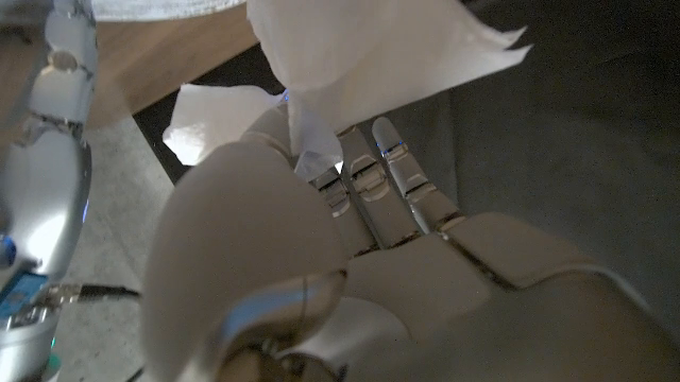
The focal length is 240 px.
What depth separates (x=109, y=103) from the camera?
0.48 metres

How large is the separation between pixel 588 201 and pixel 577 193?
0.048 ft

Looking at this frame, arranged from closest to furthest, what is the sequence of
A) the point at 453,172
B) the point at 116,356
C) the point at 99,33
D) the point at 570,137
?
1. the point at 99,33
2. the point at 570,137
3. the point at 453,172
4. the point at 116,356

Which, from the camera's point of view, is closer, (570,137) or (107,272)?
(570,137)

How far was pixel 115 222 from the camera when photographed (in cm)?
86.7

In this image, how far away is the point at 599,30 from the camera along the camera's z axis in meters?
0.24

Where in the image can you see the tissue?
(371, 48)

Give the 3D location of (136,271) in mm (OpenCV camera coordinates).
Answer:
(-738, 252, 879)

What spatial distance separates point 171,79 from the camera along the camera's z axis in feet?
1.50

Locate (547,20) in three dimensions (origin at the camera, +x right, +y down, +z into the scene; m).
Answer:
(0.230, -0.176, 0.256)

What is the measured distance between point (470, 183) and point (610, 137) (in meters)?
0.15

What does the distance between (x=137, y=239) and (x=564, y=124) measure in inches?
47.49

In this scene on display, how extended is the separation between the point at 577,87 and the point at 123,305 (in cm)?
123.9

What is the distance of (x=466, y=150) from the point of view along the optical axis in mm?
344

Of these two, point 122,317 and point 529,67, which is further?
point 122,317

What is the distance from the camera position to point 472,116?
1.061 feet

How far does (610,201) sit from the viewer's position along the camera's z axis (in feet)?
0.96

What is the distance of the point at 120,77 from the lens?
366mm
